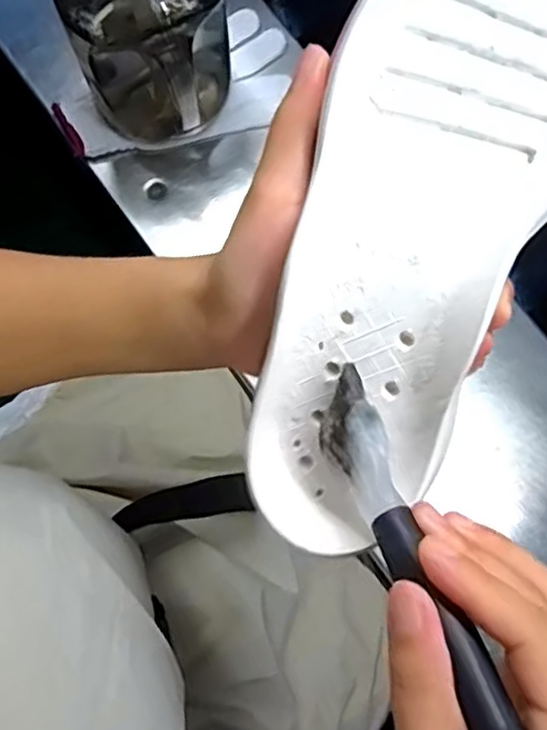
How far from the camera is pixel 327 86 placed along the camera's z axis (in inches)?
8.66

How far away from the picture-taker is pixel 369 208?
0.233m

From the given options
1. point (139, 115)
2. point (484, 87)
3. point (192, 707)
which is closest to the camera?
point (484, 87)

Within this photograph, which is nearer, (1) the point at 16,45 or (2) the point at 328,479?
(2) the point at 328,479

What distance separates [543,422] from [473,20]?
0.436 meters

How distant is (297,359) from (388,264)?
0.160ft

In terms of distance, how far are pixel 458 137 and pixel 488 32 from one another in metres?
0.034

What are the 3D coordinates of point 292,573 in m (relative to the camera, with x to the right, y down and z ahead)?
(0.017, 0.157, 0.521)

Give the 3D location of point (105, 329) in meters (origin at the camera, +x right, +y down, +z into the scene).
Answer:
(-0.066, -0.015, 0.278)

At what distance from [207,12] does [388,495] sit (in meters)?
0.424

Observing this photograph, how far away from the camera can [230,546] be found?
0.523m

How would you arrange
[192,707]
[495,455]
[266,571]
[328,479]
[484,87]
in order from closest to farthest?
1. [484,87]
2. [328,479]
3. [192,707]
4. [266,571]
5. [495,455]

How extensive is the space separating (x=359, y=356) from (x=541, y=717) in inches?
4.92

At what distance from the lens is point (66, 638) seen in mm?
250

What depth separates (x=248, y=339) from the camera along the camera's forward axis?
0.257 m

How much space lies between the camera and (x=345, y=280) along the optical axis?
24.0 cm

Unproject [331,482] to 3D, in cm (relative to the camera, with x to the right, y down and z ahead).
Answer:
(2.4, 4.6, 27.0)

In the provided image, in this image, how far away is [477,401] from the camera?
58.3cm

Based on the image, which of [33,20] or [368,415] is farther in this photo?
[33,20]

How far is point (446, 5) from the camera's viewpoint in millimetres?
213

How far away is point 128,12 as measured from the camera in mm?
586

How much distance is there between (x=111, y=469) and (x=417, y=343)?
0.323 metres

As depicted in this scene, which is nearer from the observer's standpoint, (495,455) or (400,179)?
(400,179)
